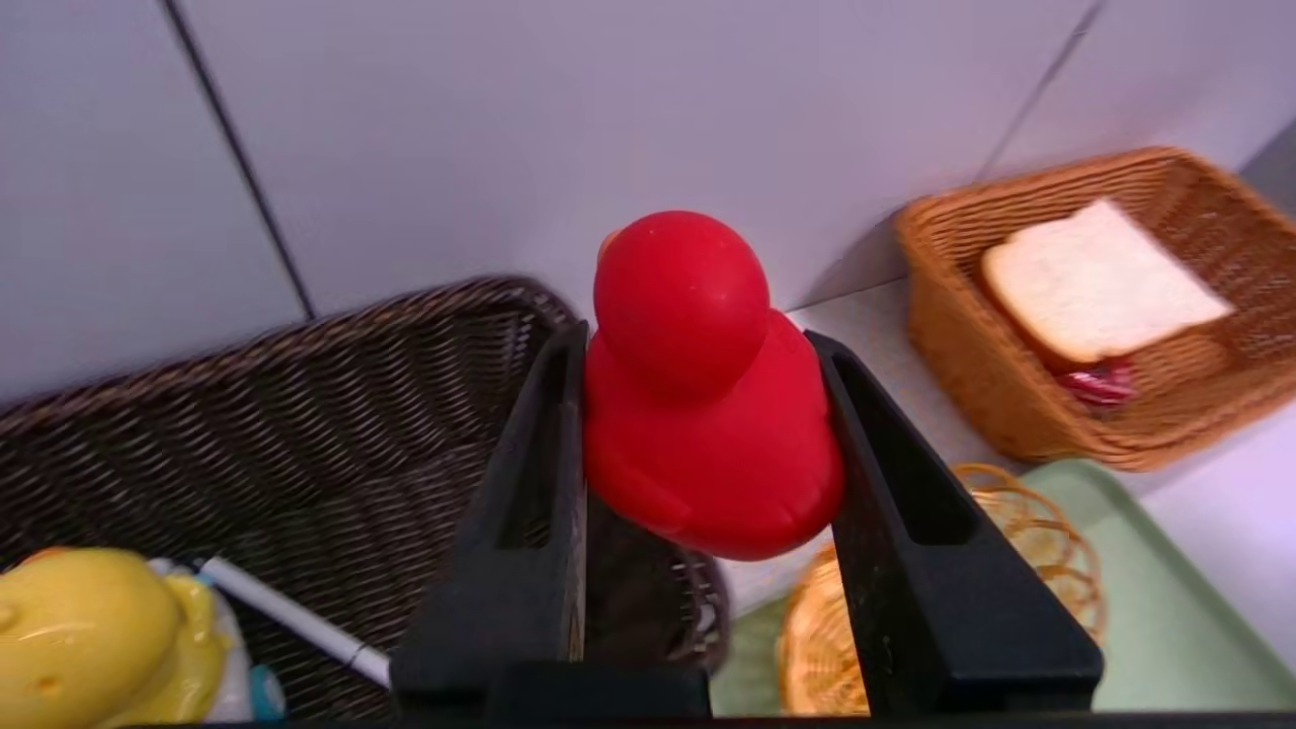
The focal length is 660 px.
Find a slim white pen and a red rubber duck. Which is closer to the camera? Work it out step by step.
Slim white pen: at (240, 585), depth ≈ 28.9 cm
Red rubber duck: at (713, 457), depth ≈ 10.6 cm
Depths: 10.6 < 28.9
Answer: red rubber duck
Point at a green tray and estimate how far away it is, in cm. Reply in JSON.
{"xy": [1190, 661], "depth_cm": 34.6}
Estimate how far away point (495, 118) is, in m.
0.25
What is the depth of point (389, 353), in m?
0.30
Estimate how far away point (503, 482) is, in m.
0.10
